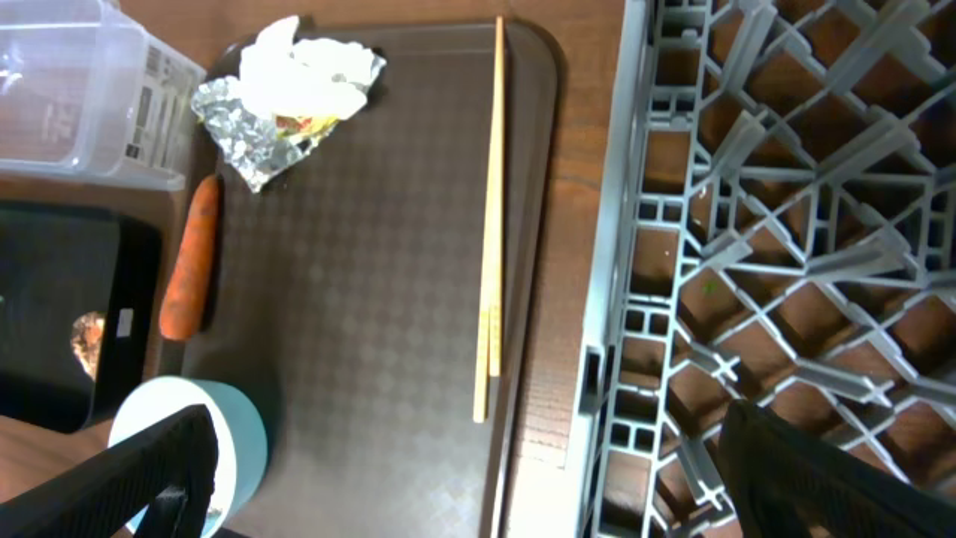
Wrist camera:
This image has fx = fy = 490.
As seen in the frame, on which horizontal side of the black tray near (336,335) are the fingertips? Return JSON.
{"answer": "right"}

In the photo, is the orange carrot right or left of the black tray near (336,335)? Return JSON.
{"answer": "left"}

